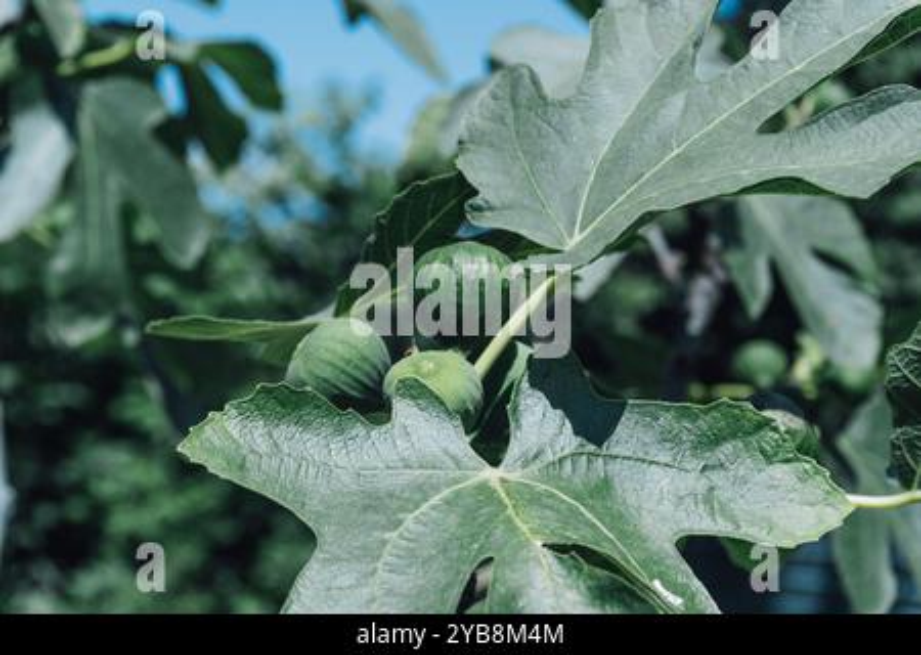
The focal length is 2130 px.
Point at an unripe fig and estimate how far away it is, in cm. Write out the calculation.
Location: (340, 361)
Endpoints: (289, 365), (389, 357)
Span in pixels = sqrt((389 - 289)^2 + (365 - 357)^2) = 100 px
Actual span: about 3.5 cm
Distance = focal length * actual span / span in pixels = 2130 * 3.5 / 100 = 74.5 cm
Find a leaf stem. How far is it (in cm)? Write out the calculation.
Location: (512, 328)
Endpoints: (477, 373), (553, 277)
Span in pixels = sqrt((553 - 477)^2 + (373 - 277)^2) = 122 px
Actual span: about 4.2 cm
Distance = focal length * actual span / span in pixels = 2130 * 4.2 / 122 = 73.3 cm
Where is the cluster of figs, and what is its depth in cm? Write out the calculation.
Location: (373, 363)
Endpoints: (293, 385), (510, 263)
Span in pixels = sqrt((510 - 293)^2 + (385 - 263)^2) = 249 px
Actual span: about 8.6 cm
Distance = focal length * actual span / span in pixels = 2130 * 8.6 / 249 = 73.6 cm
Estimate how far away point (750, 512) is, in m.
0.684
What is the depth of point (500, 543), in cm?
67.5
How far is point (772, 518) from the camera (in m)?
0.682
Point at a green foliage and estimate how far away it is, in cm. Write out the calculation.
Location: (518, 498)
Endpoints: (181, 449), (844, 504)
Span in pixels = sqrt((844 - 181)^2 + (504 - 449)^2) = 665 px
Actual span: about 21.6 cm
Distance = focal length * actual span / span in pixels = 2130 * 21.6 / 665 = 69.2 cm
